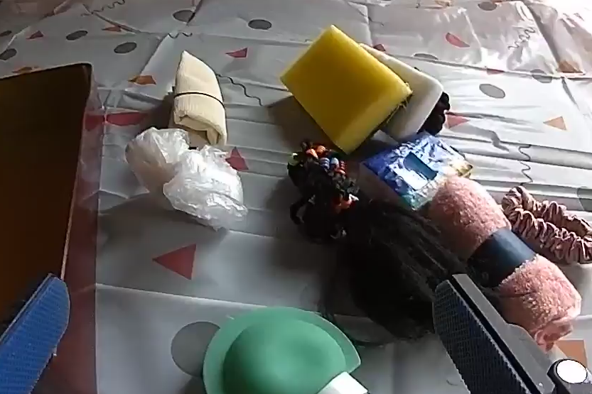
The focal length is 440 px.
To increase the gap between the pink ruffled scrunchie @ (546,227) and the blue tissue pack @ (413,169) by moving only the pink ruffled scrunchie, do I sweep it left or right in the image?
right
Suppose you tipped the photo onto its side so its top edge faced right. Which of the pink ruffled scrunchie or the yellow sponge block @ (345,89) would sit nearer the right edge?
the yellow sponge block
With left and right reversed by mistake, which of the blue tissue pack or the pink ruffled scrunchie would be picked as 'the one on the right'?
the blue tissue pack
